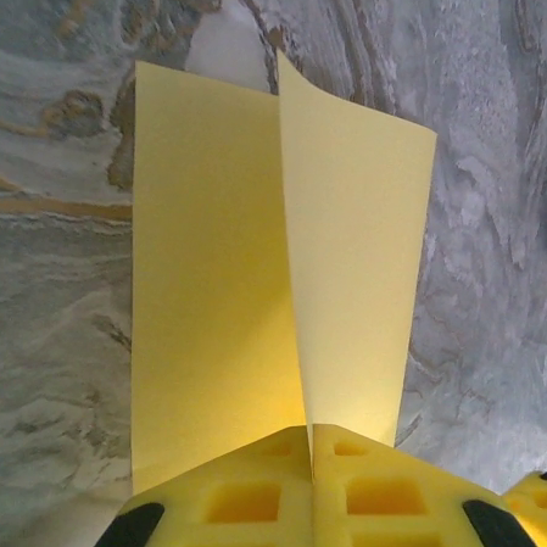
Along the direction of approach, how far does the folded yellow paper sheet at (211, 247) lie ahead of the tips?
Counting only the direction the gripper points, the folded yellow paper sheet at (211, 247) is ahead of the jaw tips by 1.7 centimeters.
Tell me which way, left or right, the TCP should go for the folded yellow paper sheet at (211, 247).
The lateral correction needed for the folded yellow paper sheet at (211, 247) is to the left.
